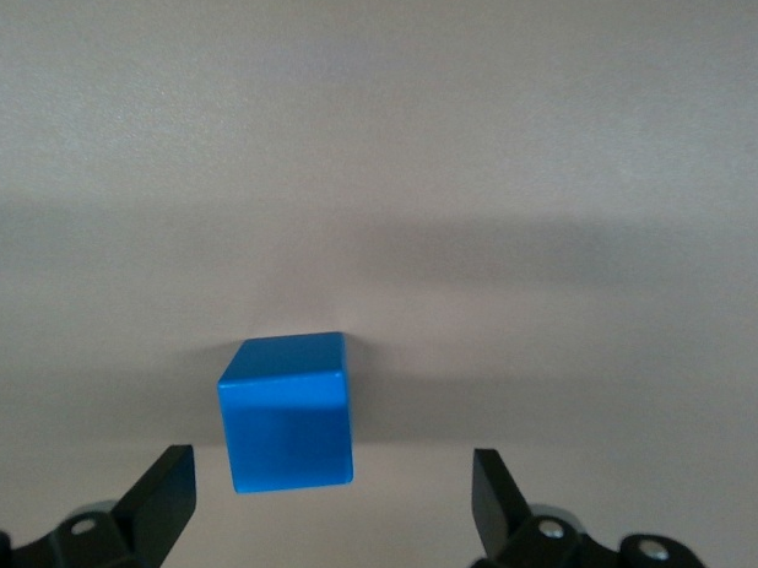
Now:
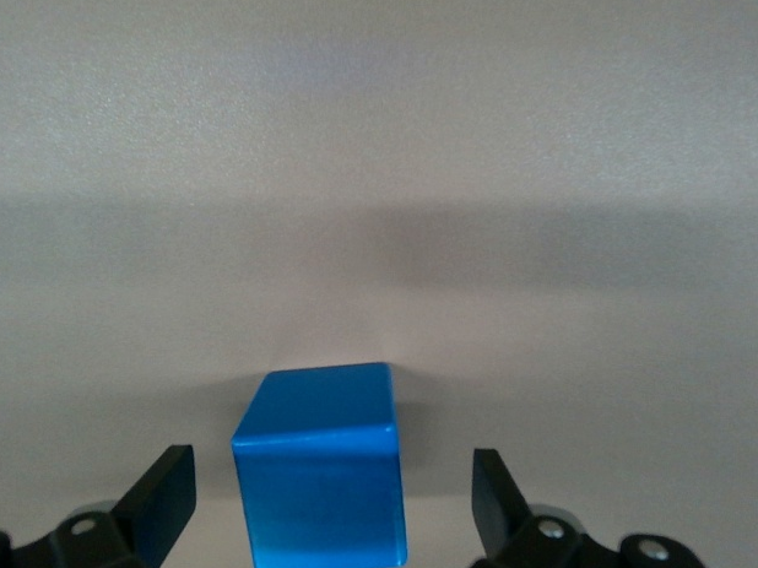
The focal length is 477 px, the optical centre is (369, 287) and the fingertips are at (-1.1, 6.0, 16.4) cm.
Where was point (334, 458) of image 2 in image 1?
[298, 397]
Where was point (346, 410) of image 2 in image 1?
[308, 363]
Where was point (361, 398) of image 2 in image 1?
[320, 355]
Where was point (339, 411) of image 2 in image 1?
[302, 364]
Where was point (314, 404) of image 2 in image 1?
[283, 360]
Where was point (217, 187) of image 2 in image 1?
[207, 188]
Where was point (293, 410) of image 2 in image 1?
[266, 364]
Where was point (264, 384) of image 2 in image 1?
[242, 348]
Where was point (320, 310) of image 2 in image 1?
[289, 290]
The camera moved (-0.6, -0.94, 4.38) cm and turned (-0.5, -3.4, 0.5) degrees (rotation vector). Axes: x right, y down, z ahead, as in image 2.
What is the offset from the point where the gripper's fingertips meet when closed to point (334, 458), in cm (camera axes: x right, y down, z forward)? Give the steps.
Match in image 1: (298, 397)
Lens distortion: small
Corrected for the turn = (298, 397) rotated by (0.5, 3.4, -0.5) degrees = (328, 392)
Shift in y = 392 - 458 = -66 px
Pixels from centre = 392 - 287 = 105 px
Depth = (focal length * move down - pixels from centre * move ahead) / shift = (477 * (-0.94) - 105 * 4.38) / (-66) = (-448.38 - 459.9) / (-66) = -908.28 / (-66) = 13.8 cm
Right of the camera = (x - centre x) * depth / focal length = (334 - 369) * 13.8 / 477 = -1.0 cm
Down from the camera = (y - centre y) * depth / focal length = (458 - 287) * 13.8 / 477 = 4.9 cm
From the fingertips = (right, down, depth) - fingertips = (-1.0, 4.9, 13.8) - (-1.1, 6.0, 16.4) = (0.1, -1.1, -2.6) cm
Between the fingers? maybe
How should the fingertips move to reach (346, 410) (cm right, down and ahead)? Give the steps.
Match in image 1: (308, 363)
Lens distortion: small
Corrected for the turn = (308, 363) rotated by (0.5, 3.4, -0.5) degrees = (337, 359)
Shift in y = 359 - 410 = -51 px
Pixels from centre = 359 - 287 = 72 px
Depth = (focal length * move down - pixels from centre * move ahead) / shift = (477 * (-0.94) - 72 * 4.38) / (-51) = (-448.38 - 315.36) / (-51) = -763.74 / (-51) = 15.0 cm
Right of the camera = (x - centre x) * depth / focal length = (346 - 369) * 15.0 / 477 = -0.7 cm
Down from the camera = (y - centre y) * depth / focal length = (410 - 287) * 15.0 / 477 = 3.9 cm
From the fingertips = (right, down, depth) - fingertips = (-0.7, 3.9, 15.0) - (-1.1, 6.0, 16.4) = (0.4, -2.1, -1.4) cm
Between the fingers? no
